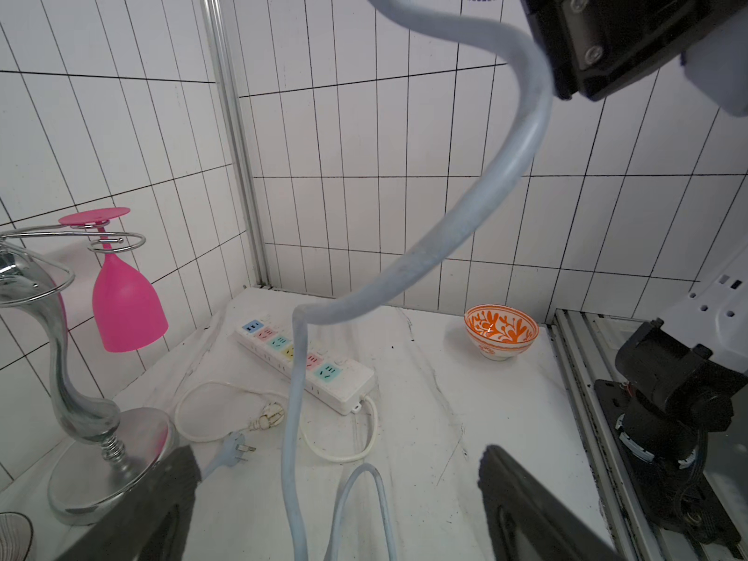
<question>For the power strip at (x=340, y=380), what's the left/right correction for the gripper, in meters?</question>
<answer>0.017 m to the right</answer>
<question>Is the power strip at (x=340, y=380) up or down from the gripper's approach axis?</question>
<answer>down</answer>
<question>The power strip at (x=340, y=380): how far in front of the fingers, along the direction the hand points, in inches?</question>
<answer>approximately 11.9 in</answer>
